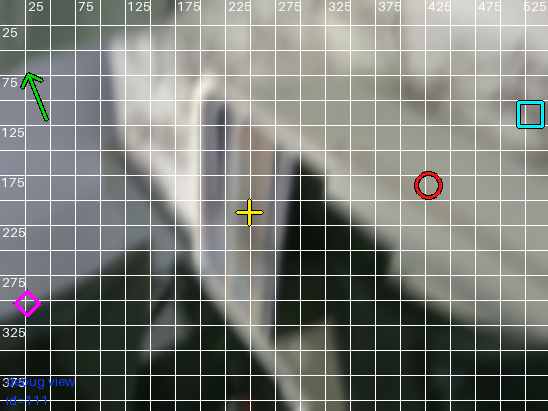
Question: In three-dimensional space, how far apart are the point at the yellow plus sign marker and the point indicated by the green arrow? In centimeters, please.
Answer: ~36.8 centimeters

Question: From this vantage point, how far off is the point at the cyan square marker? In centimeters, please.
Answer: ~12.1 centimeters

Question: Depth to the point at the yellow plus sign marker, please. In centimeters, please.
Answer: ~14.8 centimeters

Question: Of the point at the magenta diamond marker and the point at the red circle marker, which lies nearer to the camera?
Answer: the point at the red circle marker

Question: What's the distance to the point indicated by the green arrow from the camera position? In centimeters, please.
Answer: ~40.4 centimeters

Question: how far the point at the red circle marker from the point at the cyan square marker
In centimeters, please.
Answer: ~4.5 centimeters

